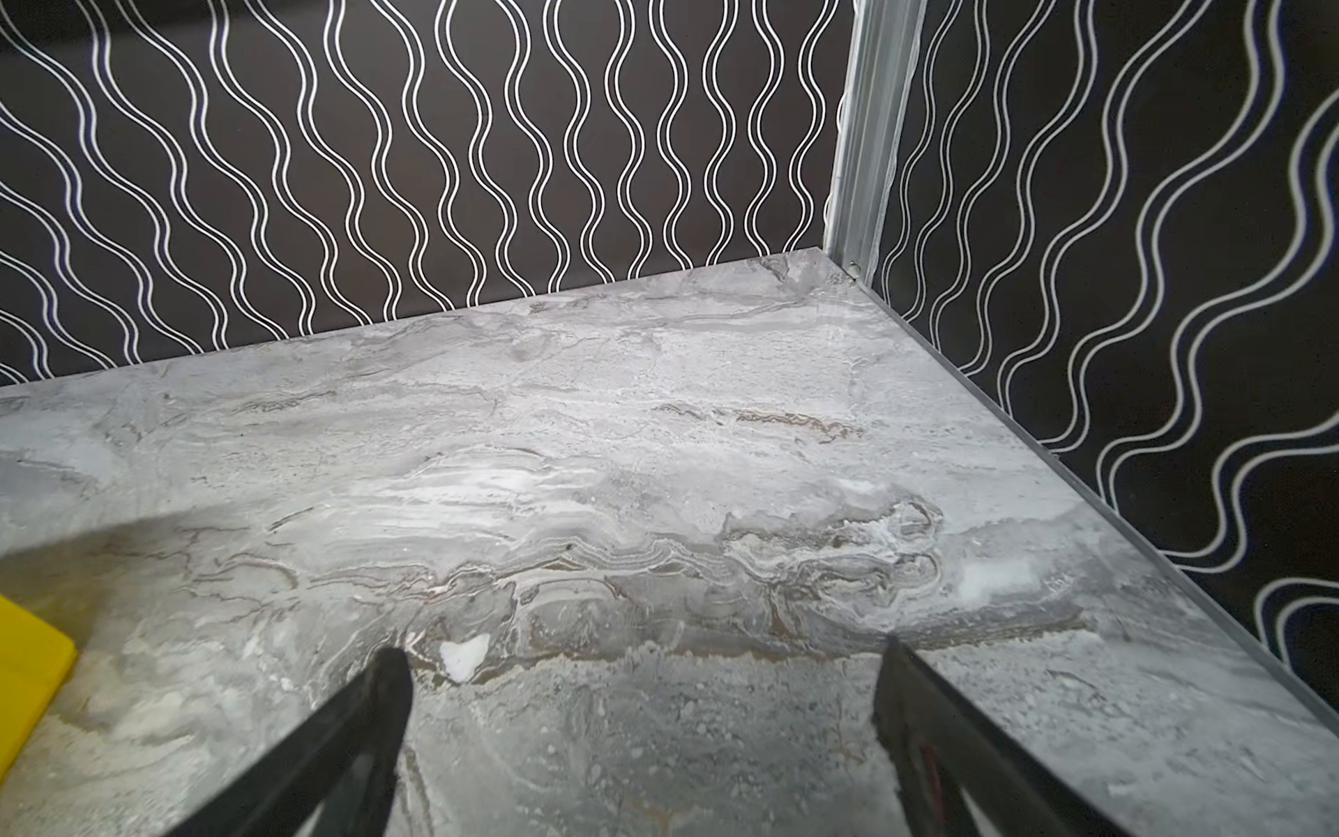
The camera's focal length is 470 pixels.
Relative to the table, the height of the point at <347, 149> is 12.3 cm.
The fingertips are 9.9 cm off the table.
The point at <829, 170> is 5.3 cm above the table.
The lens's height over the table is 19.8 cm.
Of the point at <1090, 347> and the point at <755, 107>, the point at <755, 107> is higher.
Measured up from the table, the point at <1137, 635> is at 0.0 cm.
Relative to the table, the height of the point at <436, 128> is 12.9 cm.
